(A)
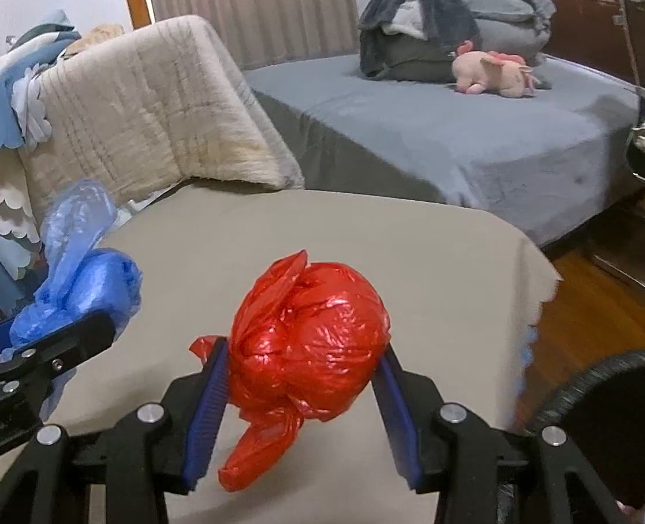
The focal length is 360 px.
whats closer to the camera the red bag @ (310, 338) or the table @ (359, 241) The red bag is the nearer one.
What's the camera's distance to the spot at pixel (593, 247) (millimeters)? That's 1012 mm.
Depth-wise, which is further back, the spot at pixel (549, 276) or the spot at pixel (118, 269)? My answer is the spot at pixel (549, 276).
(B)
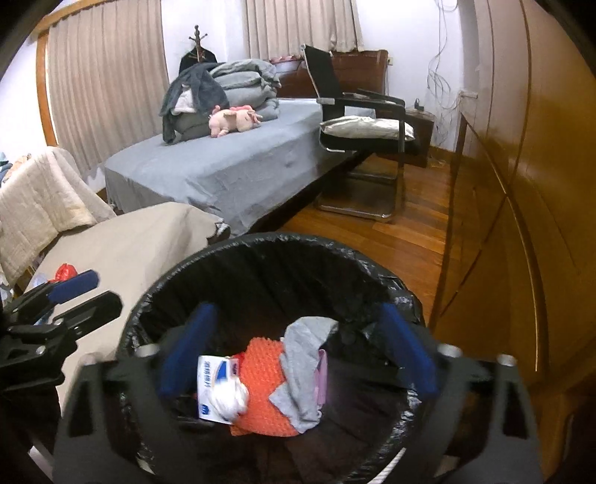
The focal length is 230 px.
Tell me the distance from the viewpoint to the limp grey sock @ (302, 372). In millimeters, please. Depth: 243 mm.
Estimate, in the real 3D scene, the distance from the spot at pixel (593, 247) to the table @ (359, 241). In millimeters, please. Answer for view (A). ~1125 mm
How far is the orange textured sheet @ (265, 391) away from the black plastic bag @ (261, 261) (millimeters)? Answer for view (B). Looks like 183 mm.
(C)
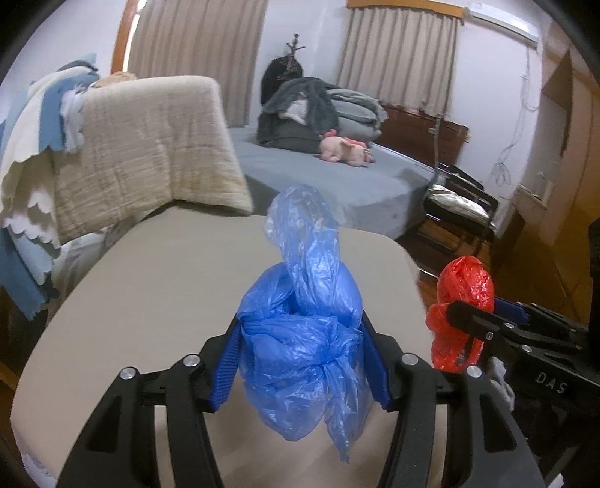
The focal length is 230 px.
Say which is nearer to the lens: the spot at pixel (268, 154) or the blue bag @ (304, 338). The nearer one is the blue bag @ (304, 338).
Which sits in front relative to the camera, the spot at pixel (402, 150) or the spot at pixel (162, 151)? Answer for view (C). The spot at pixel (162, 151) sits closer.
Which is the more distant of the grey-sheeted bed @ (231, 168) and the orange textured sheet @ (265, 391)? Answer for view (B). The grey-sheeted bed is further.
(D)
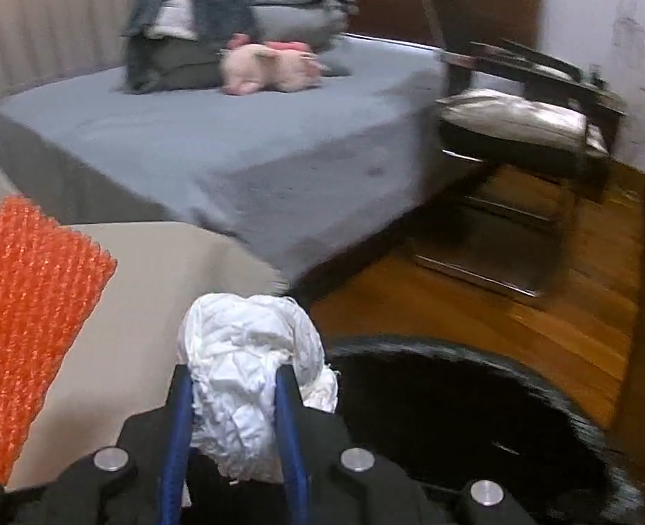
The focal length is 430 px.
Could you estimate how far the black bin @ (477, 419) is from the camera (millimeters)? It's 299 mm away.
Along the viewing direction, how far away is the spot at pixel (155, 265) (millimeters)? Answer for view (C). Looks like 320 mm.
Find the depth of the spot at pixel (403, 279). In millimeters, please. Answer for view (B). Roughly 889 mm.
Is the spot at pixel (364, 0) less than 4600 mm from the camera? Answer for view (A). yep
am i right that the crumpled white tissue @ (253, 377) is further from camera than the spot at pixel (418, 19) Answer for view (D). nope
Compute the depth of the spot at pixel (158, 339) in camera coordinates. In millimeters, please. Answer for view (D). It's about 334 mm away.
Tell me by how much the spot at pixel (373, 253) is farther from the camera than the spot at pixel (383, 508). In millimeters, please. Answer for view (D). 1233 mm behind.
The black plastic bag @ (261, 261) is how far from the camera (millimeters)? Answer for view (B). Depth: 319 mm.
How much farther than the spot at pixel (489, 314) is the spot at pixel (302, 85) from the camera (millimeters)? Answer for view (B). It's 1854 mm farther away.
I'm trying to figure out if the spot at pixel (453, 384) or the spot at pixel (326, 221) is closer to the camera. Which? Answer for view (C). The spot at pixel (453, 384) is nearer the lens.
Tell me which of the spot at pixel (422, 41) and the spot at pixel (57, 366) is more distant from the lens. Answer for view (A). The spot at pixel (422, 41) is the more distant one.
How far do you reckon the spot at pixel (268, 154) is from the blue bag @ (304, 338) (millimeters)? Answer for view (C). 1210 mm or so.
